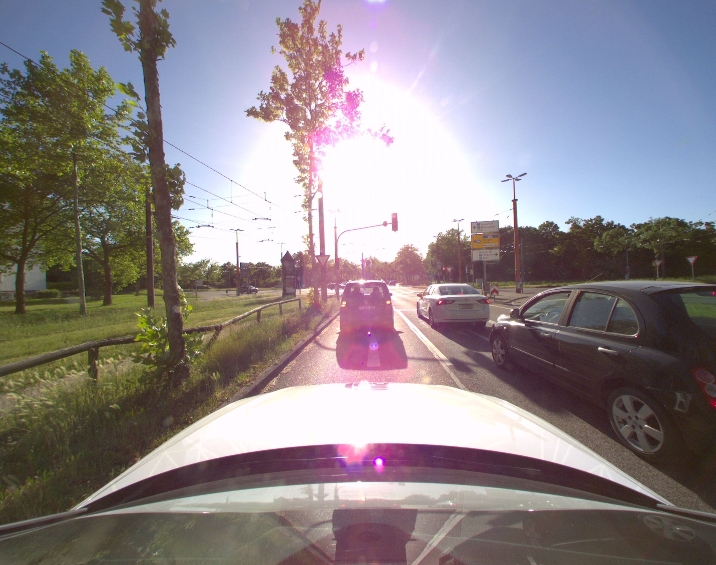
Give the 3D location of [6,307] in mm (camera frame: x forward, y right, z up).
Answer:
(25266, -33625, -2489)

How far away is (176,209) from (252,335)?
8.68ft

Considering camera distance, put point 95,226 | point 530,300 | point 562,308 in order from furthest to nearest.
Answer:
1. point 95,226
2. point 530,300
3. point 562,308

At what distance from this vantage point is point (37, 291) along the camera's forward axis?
3928 cm

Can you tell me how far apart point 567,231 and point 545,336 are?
80.1 meters

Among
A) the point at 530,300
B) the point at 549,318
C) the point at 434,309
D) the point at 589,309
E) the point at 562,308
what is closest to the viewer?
the point at 589,309

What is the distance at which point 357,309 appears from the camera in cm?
812

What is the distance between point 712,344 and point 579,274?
73.6m

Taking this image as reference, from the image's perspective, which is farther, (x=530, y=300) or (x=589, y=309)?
(x=530, y=300)

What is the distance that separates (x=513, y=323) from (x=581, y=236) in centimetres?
7443

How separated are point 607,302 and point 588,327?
35 cm

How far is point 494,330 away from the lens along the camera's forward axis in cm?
506

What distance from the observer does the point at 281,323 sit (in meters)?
7.86

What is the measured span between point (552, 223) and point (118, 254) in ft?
274

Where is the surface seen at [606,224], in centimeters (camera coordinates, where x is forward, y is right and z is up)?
(6041, 5492, 1249)

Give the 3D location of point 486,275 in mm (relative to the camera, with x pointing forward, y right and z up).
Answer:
(70287, 32417, 1392)

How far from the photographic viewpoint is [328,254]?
48.2ft

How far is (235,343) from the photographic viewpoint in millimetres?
5119

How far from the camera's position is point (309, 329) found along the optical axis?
310 inches

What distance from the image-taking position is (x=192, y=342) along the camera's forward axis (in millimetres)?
3714

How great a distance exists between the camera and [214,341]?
4777 mm

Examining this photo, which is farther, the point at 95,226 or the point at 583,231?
the point at 583,231

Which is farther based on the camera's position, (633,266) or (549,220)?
(549,220)
